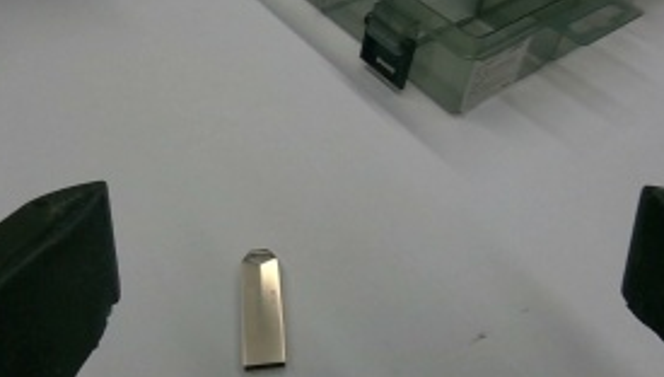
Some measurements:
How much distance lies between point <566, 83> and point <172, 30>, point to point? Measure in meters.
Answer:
Roughly 0.192 m in a straight line.
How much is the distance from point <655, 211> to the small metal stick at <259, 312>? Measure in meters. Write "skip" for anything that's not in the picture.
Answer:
Around 0.115 m.
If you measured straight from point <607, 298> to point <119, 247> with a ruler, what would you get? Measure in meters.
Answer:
~0.164 m
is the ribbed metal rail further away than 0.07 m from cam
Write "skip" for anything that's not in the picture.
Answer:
skip
